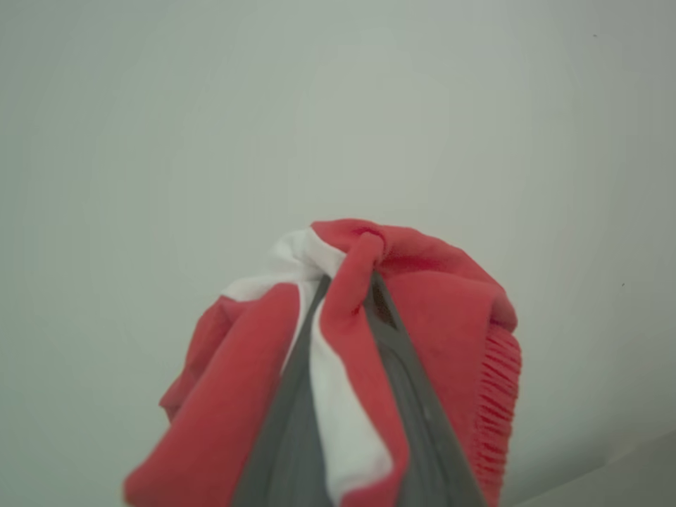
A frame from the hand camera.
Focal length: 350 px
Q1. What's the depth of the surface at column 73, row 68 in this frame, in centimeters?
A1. Around 36.2 centimeters.

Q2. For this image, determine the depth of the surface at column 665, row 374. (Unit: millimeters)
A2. Around 659 millimeters.

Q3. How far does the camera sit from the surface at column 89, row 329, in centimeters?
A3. Around 38.6 centimeters.

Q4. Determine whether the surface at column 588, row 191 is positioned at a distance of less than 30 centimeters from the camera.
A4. Nope.

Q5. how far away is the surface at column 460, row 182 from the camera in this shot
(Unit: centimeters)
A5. Around 49.6 centimeters.

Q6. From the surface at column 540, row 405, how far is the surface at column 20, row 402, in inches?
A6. Around 29.8 inches.

